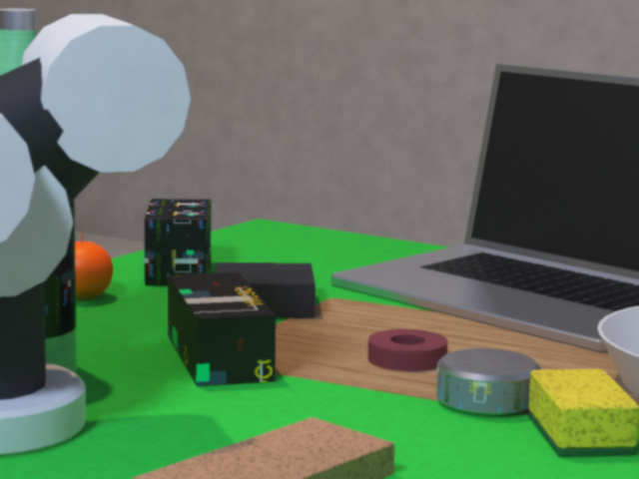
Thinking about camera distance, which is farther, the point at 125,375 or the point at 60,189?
the point at 125,375

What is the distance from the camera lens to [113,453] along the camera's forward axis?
3.663 feet

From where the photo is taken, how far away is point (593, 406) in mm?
1120

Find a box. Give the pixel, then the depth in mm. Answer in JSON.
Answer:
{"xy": [177, 239], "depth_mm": 1608}

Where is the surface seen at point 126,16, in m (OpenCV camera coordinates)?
(-0.618, -0.713, 4.828)

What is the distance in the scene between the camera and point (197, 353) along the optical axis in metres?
1.270

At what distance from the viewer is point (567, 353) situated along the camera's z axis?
139.3 cm

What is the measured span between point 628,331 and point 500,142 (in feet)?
1.501

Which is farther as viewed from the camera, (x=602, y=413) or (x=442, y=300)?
(x=442, y=300)

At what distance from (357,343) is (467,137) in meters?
2.948

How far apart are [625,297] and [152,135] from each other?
64.1 cm

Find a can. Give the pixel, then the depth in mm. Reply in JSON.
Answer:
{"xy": [485, 381], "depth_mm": 1203}

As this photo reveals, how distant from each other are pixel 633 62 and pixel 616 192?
246.0 centimetres

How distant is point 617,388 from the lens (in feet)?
3.810

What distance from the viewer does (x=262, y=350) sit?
1284 millimetres

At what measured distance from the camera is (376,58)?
14.464 ft

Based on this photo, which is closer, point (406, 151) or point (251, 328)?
point (251, 328)

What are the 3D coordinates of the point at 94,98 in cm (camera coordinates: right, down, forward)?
(-16.1, -10.1, 108.1)

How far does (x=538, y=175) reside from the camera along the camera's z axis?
1.733 m
